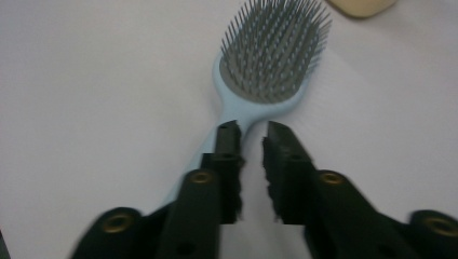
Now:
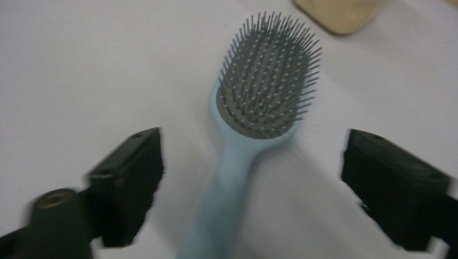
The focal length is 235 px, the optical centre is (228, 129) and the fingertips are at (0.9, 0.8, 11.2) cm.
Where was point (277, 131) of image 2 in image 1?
[277, 96]
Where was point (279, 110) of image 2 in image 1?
[281, 76]
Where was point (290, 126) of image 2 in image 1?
[291, 94]
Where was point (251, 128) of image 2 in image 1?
[251, 92]
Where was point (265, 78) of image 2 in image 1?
[269, 43]
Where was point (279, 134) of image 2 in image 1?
[279, 100]
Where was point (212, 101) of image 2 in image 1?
[215, 67]
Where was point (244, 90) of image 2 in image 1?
[248, 53]
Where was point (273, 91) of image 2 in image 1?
[277, 56]
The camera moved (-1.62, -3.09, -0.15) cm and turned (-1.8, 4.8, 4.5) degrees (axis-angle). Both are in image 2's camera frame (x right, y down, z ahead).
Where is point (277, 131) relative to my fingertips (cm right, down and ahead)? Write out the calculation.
In image 1: (277, 96)
Lens distortion: small
With the camera's turn undone = (277, 96) rotated by (1.8, -4.8, -4.5) degrees = (254, 86)
Parallax in y = 86 - 131 = -45 px
Pixels from centre = 86 - 129 = -43 px
Depth = (focal length · move down - pixels from centre · move ahead) / parallax = (235 · (-3.09) - (-43) · (-0.15)) / (-45) = (-726.15 - 6.45) / (-45) = -732.6 / (-45) = 16.3 cm
Right of the camera = (x - centre x) · depth / focal length = (277 - 228) · 16.3 / 235 = 3.4 cm
Down from the camera = (y - centre y) · depth / focal length = (131 - 129) · 16.3 / 235 = 0.1 cm
From the fingertips = (right, down, depth) - fingertips = (3.4, 0.1, 16.3) - (0.9, 0.8, 11.2) = (2.5, -0.7, 5.1) cm
Would the fingertips close on that exact spot? no
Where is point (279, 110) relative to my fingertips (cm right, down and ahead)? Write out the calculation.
In image 1: (281, 76)
Lens distortion: small
With the camera's turn undone = (281, 76) rotated by (1.8, -4.8, -4.5) degrees = (256, 66)
Parallax in y = 66 - 110 = -44 px
Pixels from centre = 66 - 129 = -63 px
Depth = (focal length · move down - pixels from centre · move ahead) / parallax = (235 · (-3.09) - (-63) · (-0.15)) / (-44) = (-726.15 - 9.45) / (-44) = -735.6 / (-44) = 16.7 cm
Right of the camera = (x - centre x) · depth / focal length = (279 - 228) · 16.7 / 235 = 3.6 cm
Down from the camera = (y - centre y) · depth / focal length = (110 - 129) · 16.7 / 235 = -1.4 cm
From the fingertips = (right, down, depth) - fingertips = (3.6, -1.4, 16.7) - (0.9, 0.8, 11.2) = (2.7, -2.2, 5.5) cm
Would the fingertips close on that exact spot? no
